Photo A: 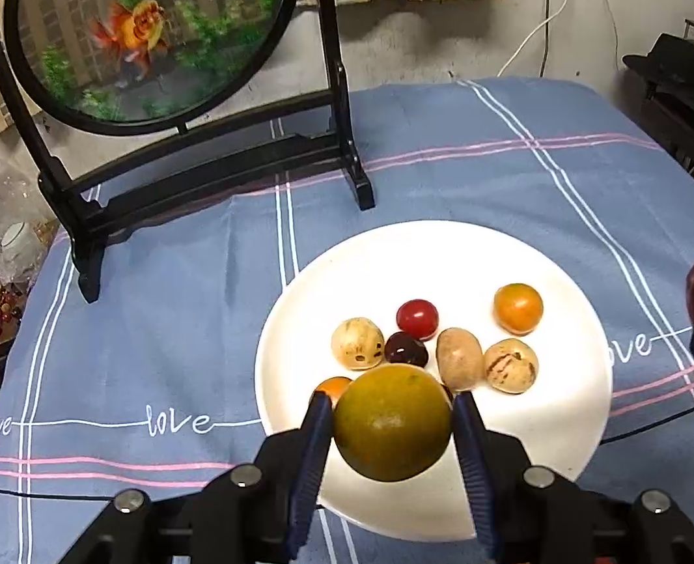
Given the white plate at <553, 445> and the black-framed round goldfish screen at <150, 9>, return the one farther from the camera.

The black-framed round goldfish screen is more distant.

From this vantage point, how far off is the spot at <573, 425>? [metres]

0.225 m.

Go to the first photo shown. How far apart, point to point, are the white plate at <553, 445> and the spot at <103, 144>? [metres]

Around 1.249 m.

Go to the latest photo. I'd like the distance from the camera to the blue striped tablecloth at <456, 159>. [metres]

Looks like 0.436 m.

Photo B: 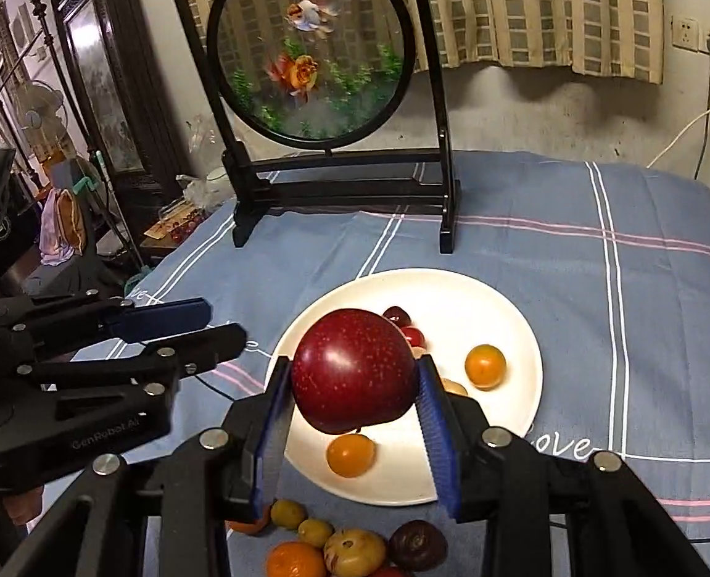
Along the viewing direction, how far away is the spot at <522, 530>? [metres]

0.050 m, roughly.

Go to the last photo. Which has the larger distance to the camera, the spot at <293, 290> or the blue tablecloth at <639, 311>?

It would be the spot at <293, 290>.

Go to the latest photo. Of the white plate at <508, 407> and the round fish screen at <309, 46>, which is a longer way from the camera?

My answer is the round fish screen.

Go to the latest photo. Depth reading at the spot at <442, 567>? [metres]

Estimated at 0.222 m.

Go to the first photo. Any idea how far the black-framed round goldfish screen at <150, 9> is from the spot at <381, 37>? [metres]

Best guess: 0.793 m.

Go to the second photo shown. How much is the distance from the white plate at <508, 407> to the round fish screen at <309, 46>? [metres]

Straight line: 0.466 m.

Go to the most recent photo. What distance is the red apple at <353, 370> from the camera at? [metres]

The camera is 0.102 m from the red apple at <353, 370>.

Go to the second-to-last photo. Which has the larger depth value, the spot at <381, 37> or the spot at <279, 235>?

The spot at <381, 37> sits farther back.

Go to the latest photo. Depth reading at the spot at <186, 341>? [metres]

Estimated at 0.151 m.

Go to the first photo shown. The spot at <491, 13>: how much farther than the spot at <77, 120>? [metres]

About 0.536 m.

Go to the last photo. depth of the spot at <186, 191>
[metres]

Roughly 1.332 m.

